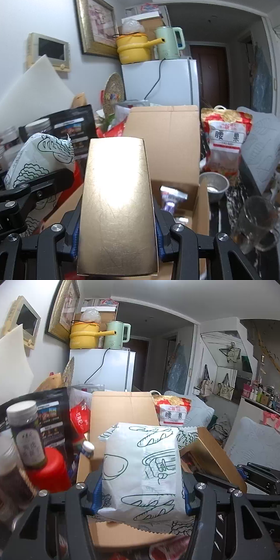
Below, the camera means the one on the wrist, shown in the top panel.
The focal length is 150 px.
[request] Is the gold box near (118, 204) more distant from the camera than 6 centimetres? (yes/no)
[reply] Yes
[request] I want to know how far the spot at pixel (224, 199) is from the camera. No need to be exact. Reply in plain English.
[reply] It's 39 centimetres away.
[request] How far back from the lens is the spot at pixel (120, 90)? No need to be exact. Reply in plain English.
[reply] Estimated at 79 centimetres.
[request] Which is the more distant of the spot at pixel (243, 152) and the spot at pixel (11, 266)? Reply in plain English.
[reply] The spot at pixel (243, 152) is farther.
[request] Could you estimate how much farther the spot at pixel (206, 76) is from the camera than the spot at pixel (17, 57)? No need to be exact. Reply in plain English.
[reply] 290 centimetres, approximately.
